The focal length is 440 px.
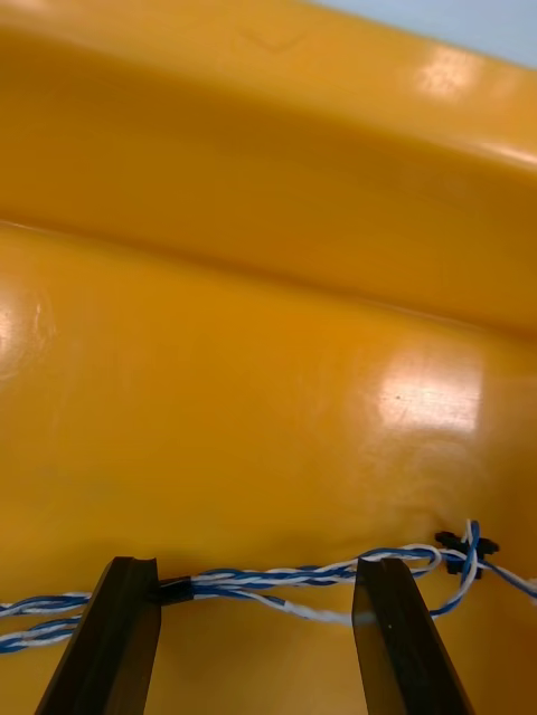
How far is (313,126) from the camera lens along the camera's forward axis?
2.41 inches

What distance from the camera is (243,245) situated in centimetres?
10.3

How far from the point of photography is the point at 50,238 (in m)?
0.114

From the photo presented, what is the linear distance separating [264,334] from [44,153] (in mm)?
65

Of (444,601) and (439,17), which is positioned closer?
(444,601)

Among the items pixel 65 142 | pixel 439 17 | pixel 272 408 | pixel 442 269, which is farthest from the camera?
pixel 439 17

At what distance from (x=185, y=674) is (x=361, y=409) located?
0.082m

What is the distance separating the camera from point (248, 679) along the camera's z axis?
112 millimetres

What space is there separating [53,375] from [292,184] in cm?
7.6

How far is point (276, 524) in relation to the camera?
4.58 inches

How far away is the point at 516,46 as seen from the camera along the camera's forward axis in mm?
149

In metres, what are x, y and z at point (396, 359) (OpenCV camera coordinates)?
(0.039, 0.001, 0.124)

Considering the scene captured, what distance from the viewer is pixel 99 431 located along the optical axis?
11.2 cm

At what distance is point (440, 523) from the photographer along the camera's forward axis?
122mm

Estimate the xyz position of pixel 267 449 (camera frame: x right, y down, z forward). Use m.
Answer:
(0.002, 0.025, 0.118)

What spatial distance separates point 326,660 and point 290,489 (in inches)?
1.80

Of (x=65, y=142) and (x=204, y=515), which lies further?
(x=204, y=515)

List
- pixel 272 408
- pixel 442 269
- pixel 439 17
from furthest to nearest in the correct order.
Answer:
pixel 439 17, pixel 272 408, pixel 442 269

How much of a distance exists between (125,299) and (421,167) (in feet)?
0.257

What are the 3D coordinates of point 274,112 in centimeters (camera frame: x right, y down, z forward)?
(0.2, -3.4, 6.0)

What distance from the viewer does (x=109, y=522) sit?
0.362 feet
